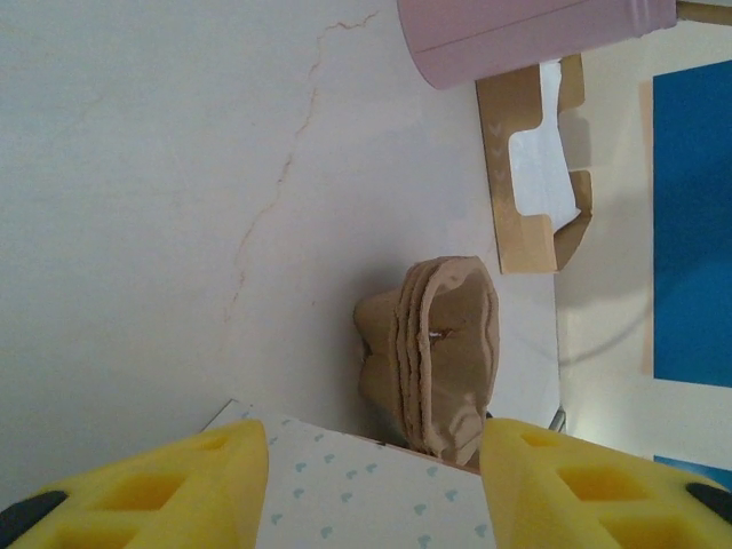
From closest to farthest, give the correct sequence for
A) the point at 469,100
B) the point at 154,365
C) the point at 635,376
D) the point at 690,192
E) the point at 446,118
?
the point at 154,365 → the point at 446,118 → the point at 469,100 → the point at 690,192 → the point at 635,376

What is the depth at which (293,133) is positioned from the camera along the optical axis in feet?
0.737

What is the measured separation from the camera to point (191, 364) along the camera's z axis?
179 mm

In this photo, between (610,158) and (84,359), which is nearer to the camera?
(84,359)

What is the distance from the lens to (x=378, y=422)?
0.288 metres

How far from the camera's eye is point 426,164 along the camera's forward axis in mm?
337

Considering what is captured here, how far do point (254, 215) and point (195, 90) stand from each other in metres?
0.056

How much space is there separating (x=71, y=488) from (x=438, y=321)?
0.250 m

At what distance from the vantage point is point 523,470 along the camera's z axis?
7.0 centimetres

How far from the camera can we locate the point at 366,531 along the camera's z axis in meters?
0.116

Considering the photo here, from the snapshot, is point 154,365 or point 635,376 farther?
point 635,376

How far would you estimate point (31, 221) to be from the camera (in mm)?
135

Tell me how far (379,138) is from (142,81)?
155 mm

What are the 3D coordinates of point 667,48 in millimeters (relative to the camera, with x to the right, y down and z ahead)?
(380, -285, 563)

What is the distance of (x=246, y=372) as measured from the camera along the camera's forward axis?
7.94 inches

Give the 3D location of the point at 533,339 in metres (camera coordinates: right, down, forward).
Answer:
(0.215, 0.084, 0.578)

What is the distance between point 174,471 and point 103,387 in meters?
0.101
